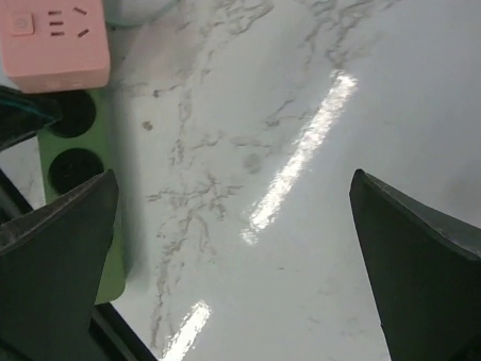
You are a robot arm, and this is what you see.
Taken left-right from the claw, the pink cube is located four inches to the left.
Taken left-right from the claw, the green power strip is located five inches to the left.
